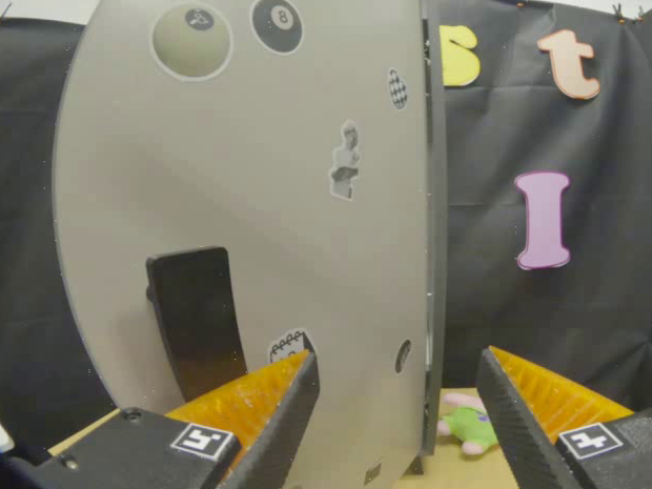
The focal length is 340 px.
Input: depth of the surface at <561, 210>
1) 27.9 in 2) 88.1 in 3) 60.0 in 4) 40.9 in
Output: 1
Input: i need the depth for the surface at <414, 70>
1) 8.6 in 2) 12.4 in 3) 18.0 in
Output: 2
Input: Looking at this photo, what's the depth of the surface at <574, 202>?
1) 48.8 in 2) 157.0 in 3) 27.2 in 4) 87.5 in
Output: 3
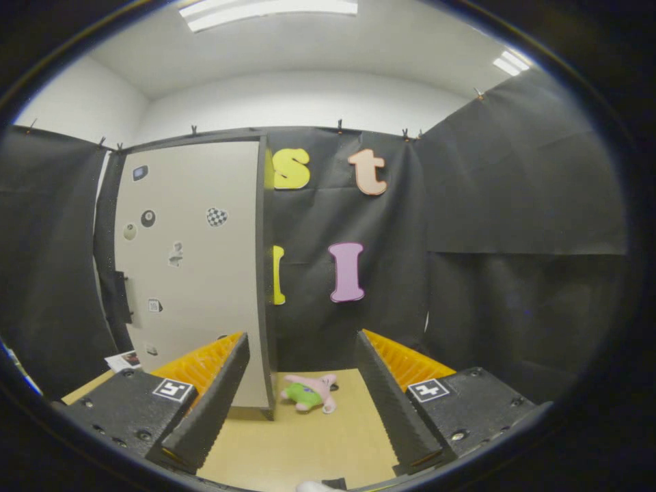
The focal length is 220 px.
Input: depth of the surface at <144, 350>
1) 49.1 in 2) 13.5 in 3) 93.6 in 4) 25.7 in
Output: 2
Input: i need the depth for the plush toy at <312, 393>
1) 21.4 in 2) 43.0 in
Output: 1
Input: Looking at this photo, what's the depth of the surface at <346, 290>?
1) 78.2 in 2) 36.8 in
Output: 2
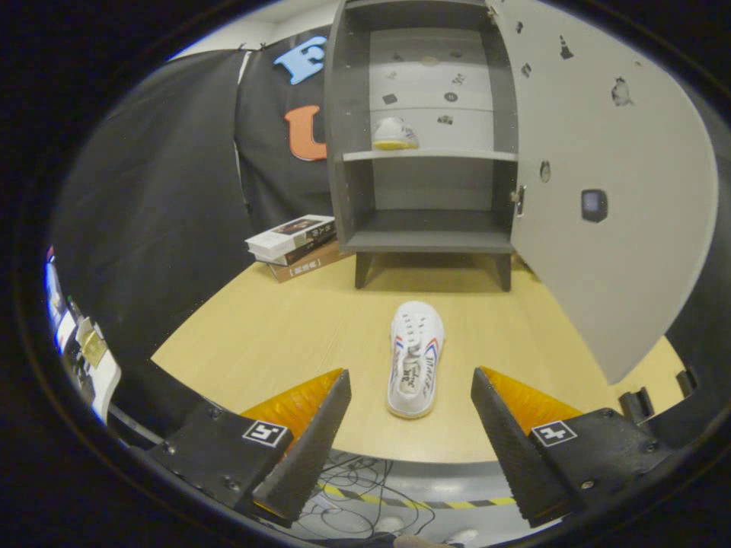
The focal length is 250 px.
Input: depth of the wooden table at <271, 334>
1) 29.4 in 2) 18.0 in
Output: 2
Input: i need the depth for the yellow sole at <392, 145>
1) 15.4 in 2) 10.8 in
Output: 1
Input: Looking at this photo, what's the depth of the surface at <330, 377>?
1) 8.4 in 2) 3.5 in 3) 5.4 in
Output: 3
